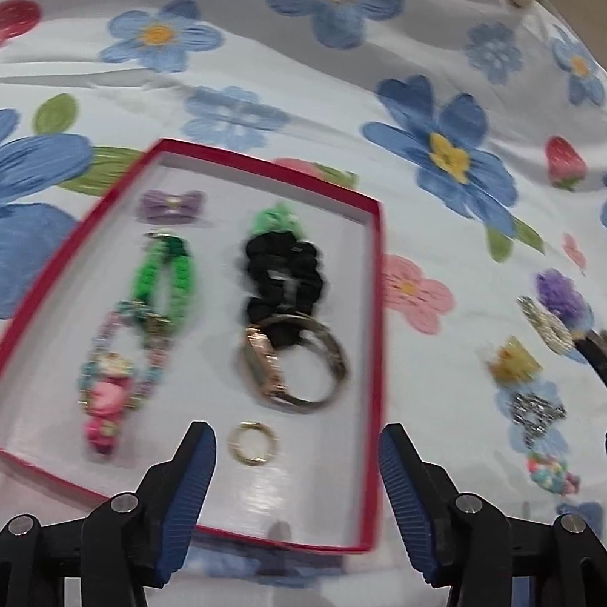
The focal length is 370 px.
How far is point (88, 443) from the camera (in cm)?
16.8
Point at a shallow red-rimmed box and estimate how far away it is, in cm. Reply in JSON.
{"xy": [318, 505], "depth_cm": 18.8}
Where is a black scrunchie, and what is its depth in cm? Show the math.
Pixel: (275, 251)
Edge pixels: (250, 277), (321, 277)
Apparent size = 321 − 250 = 71 px
Actual size ≈ 4.9 cm
Distance = focal length × actual size / apparent size = 370 × 4.9 / 71 = 25.5 cm
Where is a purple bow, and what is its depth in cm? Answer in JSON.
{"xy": [160, 207], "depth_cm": 26.0}
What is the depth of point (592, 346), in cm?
36.3
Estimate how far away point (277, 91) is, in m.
0.377
